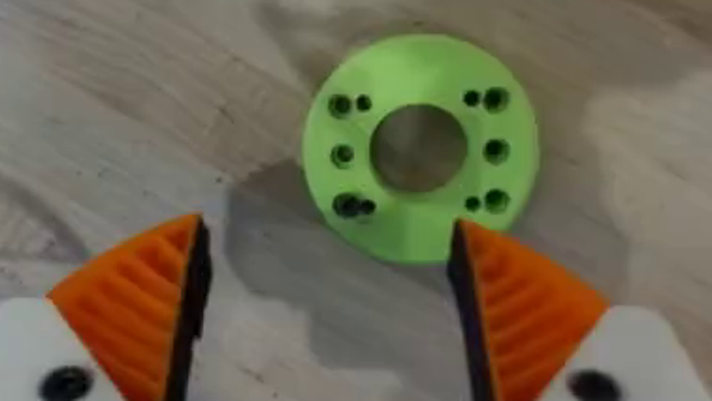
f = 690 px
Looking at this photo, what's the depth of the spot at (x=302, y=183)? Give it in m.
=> 0.290 m.
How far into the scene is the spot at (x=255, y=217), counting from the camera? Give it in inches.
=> 11.6 in.
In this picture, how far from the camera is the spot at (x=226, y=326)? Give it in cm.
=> 30.4 cm.
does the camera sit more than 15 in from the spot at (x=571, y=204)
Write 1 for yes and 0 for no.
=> 0
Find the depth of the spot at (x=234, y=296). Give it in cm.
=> 30.1 cm.
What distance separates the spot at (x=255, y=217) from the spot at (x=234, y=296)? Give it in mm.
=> 37 mm.
